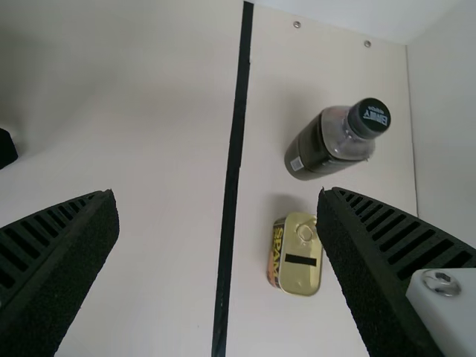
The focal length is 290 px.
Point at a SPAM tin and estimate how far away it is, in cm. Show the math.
Location: (301, 275)
Opposite edges: (291, 294), (300, 212)
Span in the image = sqrt((300 - 291)^2 + (294 - 212)^2) = 82 px
True span ≈ 9.9 cm
Distance from the camera = focal length * true span / span in the image = 290 * 9.9 / 82 = 35.0 cm
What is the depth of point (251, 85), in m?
0.455
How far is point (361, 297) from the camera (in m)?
0.077
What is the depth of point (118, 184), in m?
0.374
